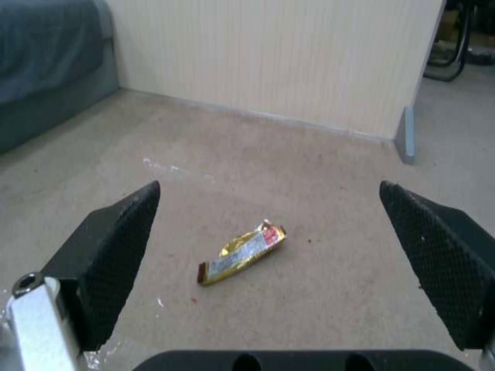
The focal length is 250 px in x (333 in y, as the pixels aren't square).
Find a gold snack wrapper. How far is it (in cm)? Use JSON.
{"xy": [250, 246], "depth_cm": 49.9}
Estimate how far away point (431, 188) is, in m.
0.75
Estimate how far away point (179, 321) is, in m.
0.42
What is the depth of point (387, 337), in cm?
41.7
